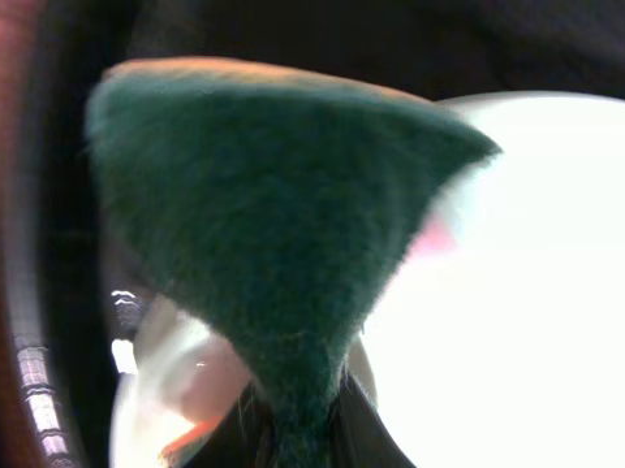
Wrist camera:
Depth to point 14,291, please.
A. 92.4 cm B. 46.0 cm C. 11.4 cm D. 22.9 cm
C.
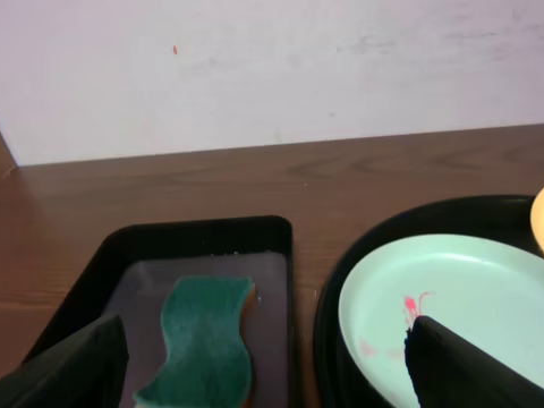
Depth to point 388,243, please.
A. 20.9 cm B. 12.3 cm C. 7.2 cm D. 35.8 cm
D.
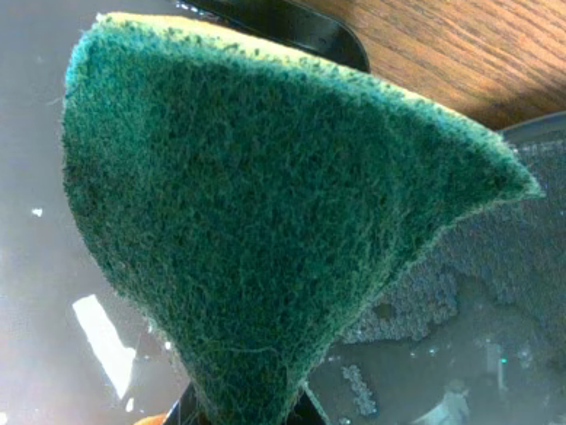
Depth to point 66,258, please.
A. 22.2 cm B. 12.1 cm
A.
